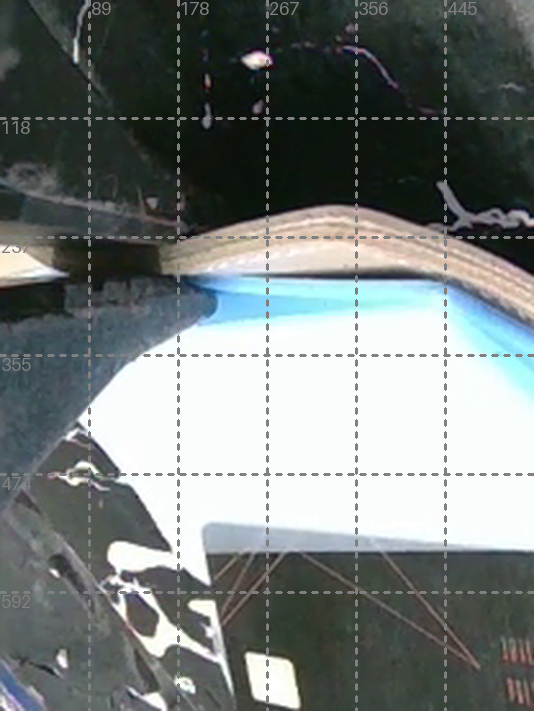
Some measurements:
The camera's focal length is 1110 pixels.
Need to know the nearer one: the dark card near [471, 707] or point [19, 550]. the dark card near [471, 707]
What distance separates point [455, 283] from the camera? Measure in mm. 124 mm
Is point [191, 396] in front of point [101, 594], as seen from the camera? yep
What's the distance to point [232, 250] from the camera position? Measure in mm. 126 mm
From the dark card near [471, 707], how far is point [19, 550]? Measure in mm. 140 mm
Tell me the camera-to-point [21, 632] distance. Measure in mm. 303 mm
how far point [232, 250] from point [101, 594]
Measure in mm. 151 mm
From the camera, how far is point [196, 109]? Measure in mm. 140 mm
